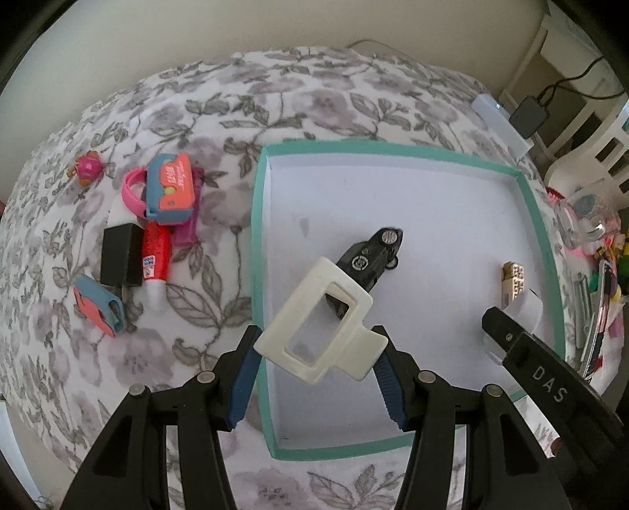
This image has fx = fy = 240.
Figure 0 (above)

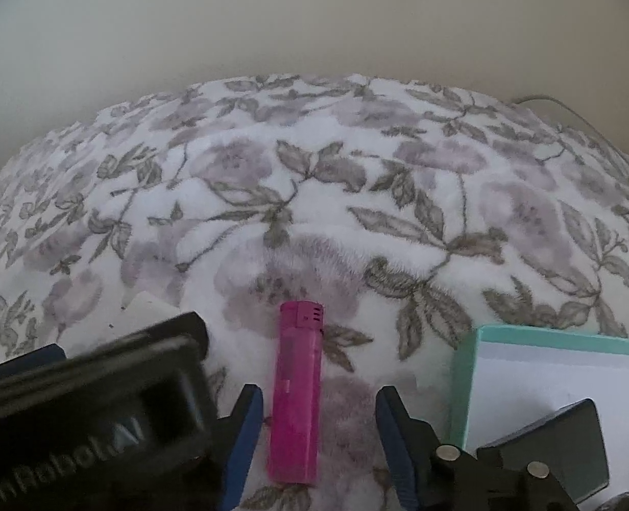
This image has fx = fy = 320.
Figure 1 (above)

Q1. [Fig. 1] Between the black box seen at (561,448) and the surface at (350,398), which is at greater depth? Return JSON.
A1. {"result": "surface at (350,398)"}

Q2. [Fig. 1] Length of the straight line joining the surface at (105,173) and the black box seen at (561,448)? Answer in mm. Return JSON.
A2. {"result_mm": 392}

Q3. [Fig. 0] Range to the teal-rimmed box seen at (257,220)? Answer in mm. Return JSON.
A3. {"result_mm": 163}

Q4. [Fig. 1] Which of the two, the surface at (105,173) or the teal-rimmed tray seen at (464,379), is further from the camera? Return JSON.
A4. {"result": "surface at (105,173)"}

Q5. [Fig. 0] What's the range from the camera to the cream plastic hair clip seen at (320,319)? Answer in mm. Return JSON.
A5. {"result_mm": 170}

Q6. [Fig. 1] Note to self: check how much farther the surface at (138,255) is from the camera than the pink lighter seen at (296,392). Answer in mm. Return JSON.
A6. {"result_mm": 65}

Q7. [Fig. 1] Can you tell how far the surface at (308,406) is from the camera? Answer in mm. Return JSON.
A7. {"result_mm": 117}

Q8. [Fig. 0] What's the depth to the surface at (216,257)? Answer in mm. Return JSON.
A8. {"result_mm": 184}

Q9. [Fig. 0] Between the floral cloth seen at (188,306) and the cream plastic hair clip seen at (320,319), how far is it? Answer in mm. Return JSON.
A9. {"result_mm": 104}

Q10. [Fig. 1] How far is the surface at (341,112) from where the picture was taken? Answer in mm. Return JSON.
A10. {"result_mm": 264}

